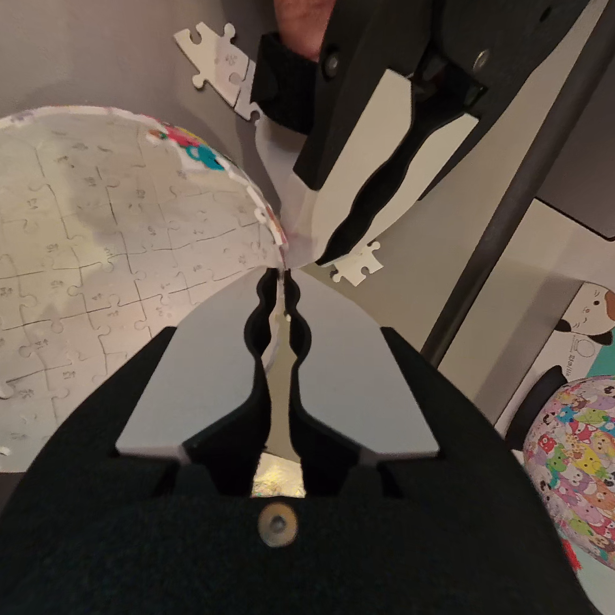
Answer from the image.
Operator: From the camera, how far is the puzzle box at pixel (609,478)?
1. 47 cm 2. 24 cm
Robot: 2.
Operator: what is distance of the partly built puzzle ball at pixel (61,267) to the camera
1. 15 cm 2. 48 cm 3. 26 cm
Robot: 1.
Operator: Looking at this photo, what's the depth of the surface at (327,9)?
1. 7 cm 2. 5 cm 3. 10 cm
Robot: 3.
